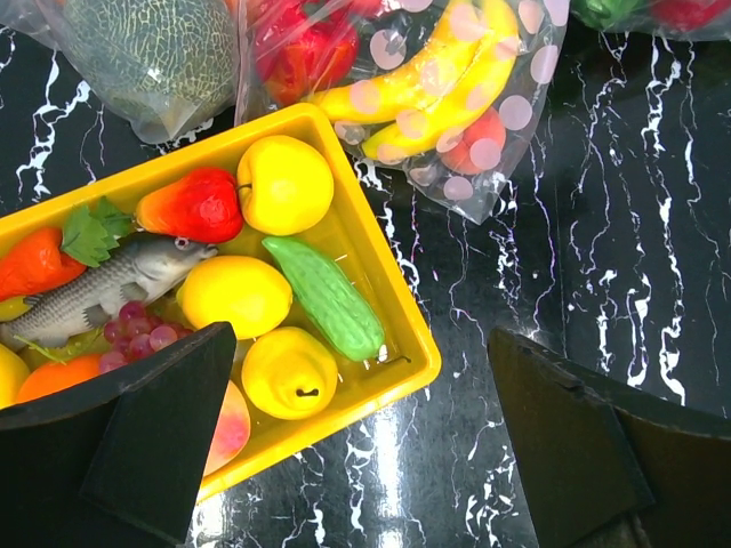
If I slice the image with a vertical cut through the gripper, which piece, right or left, would contain the apple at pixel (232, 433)?
Answer:
left
For someone standing opposite the camera and facing it, is the apple to their left or right of the red fruit at pixel (488, 128)?
Answer:
right
If the photo is rotated 90 degrees clockwise, which ends up farther right: the red fruit at pixel (488, 128) or the apple?
Answer:
the red fruit
Placing a thin print of this photo face up on a lightbox and looking down, which side would the red fruit at pixel (488, 128) appear on: right or left?
Answer:
right
Suppose you tipped the photo onto its side so its top edge faced right. Which of the red fruit at pixel (488, 128) or the apple would sit nearer the left edge?
Answer:
the apple
